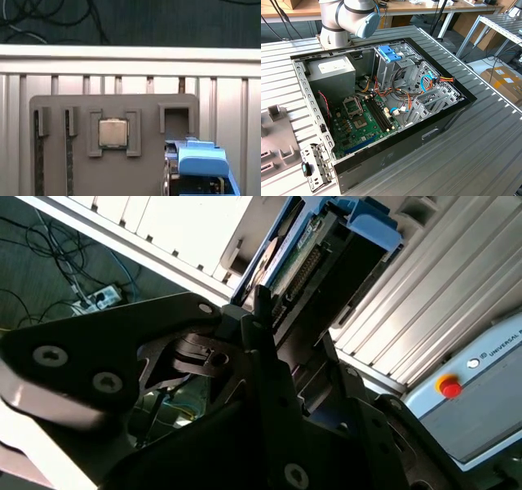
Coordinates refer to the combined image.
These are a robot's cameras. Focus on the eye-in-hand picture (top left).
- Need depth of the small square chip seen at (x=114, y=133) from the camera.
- About 45.2cm
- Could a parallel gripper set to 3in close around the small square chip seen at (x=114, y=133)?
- Yes
